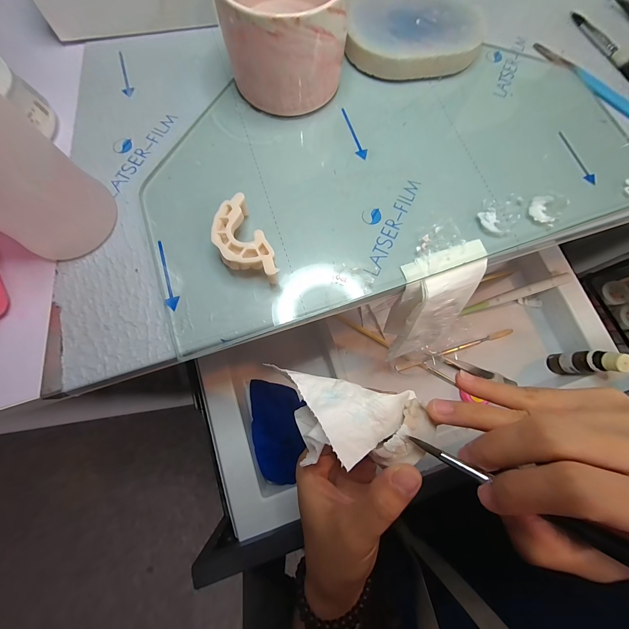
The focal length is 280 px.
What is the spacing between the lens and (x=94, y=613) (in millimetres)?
831

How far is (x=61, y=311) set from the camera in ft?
0.565

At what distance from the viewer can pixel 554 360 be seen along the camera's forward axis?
0.334m

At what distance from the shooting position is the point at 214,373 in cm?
29.5

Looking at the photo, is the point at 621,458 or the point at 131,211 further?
the point at 131,211

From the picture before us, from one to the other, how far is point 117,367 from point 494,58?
0.361m

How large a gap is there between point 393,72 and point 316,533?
327mm

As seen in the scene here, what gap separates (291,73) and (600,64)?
26.3 centimetres

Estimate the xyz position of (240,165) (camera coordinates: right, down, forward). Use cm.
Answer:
(-5.2, -10.5, 19.7)

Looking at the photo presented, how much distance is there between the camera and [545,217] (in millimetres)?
186

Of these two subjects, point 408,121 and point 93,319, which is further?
point 408,121

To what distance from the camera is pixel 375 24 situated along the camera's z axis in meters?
0.212

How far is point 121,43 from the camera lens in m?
0.229

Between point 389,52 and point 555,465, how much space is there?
0.886 feet

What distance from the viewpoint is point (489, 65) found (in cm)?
22.6

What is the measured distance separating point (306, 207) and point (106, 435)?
3.664 feet

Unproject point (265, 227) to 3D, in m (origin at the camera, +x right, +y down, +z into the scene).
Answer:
(-0.032, -0.057, 0.184)

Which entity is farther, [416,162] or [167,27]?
[167,27]

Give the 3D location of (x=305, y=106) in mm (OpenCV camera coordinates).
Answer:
(-6, -147, 198)

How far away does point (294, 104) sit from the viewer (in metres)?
0.196

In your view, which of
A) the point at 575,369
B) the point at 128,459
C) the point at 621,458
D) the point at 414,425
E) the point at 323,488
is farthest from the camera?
the point at 128,459

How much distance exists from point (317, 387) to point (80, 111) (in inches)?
10.77

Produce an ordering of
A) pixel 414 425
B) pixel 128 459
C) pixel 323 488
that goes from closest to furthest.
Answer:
pixel 414 425
pixel 323 488
pixel 128 459
